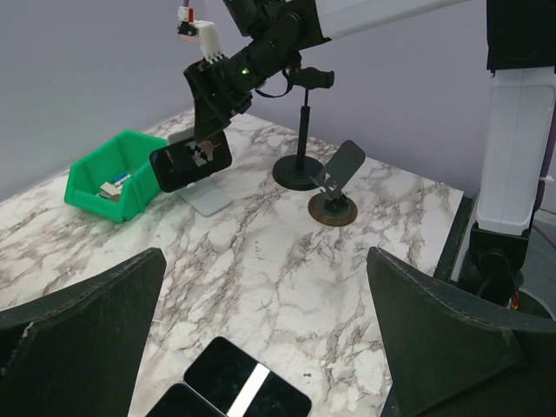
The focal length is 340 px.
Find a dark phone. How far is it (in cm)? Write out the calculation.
Pixel: (184, 162)
Opposite edges: (155, 174), (228, 145)
Size in pixels = sqrt((228 - 155)^2 + (174 - 145)^2) = 79 px
Actual size: about 14.6 cm
Depth = focal length * actual size / size in pixels = 340 * 14.6 / 79 = 62.8 cm
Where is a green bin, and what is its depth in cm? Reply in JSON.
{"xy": [124, 154], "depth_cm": 68.1}
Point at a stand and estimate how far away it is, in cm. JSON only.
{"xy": [294, 169], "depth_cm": 71.5}
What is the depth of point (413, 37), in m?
0.646
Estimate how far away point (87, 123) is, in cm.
70.7
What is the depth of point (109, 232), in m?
0.575
